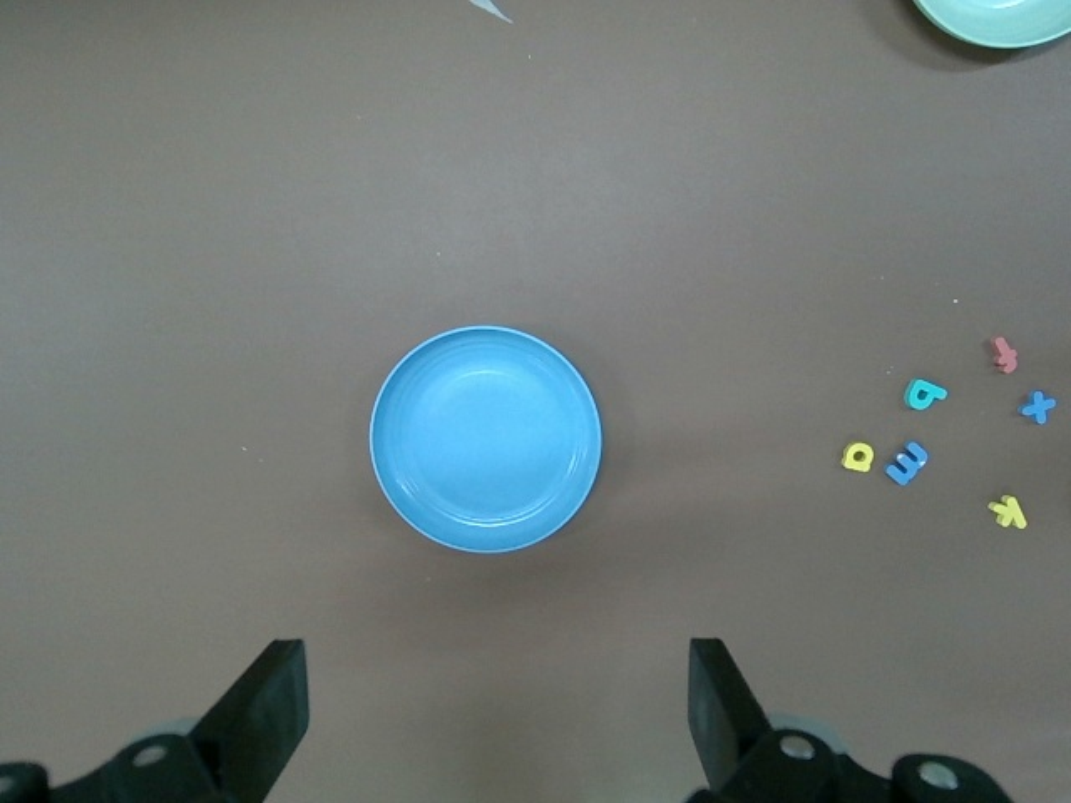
Before the grasp: does the blue plate fit within a 10cm grip aperture?

no

what's the real distance the yellow looped letter at x=855, y=455 to the teal looped letter at x=921, y=395
(Unit: centimeters)

7.8cm

Give me the range from the camera to the blue plate. (Unit: centimeters)

57.3cm

